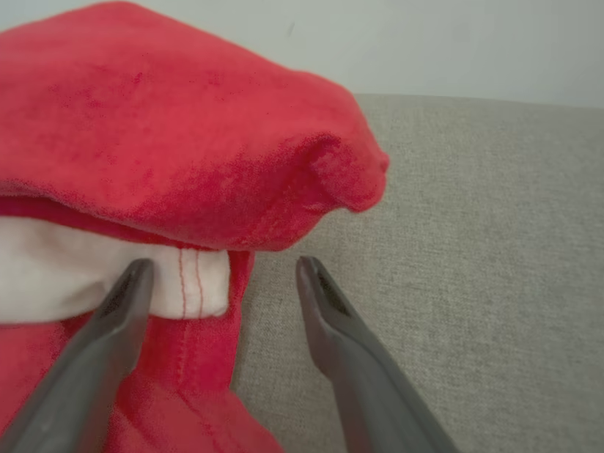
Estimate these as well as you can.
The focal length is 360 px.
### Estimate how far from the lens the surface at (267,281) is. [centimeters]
~15.4 centimeters.

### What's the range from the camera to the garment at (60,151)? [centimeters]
~7.0 centimeters.

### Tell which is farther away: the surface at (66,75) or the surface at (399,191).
The surface at (399,191).

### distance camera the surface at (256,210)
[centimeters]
~9.2 centimeters.

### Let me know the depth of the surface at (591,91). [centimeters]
~44.7 centimeters.

